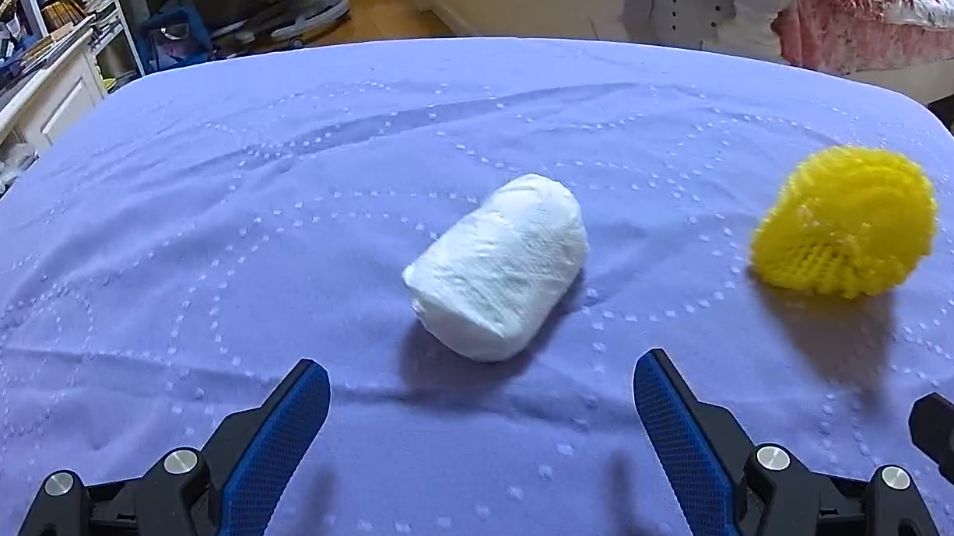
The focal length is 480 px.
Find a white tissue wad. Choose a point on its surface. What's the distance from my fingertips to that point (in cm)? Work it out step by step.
Where the fingertips would meet: pixel (475, 363), depth ≈ 13.1 cm
White tissue wad: pixel (488, 282), depth ≈ 13.4 cm
Forward = object depth - fingertip depth = 13.4 - 13.1 = 0.3 cm
Right of the fingertips ≈ 0.4 cm
Down from the fingertips ≈ -2.3 cm
Distance = sqrt(forward^2 + right^2 + down^2) = sqrt(0.3^2 + 0.4^2 + (-2.3)^2) = 2.4 cm
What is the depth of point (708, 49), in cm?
57.9
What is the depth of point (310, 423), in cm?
10.3
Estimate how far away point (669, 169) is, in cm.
20.9
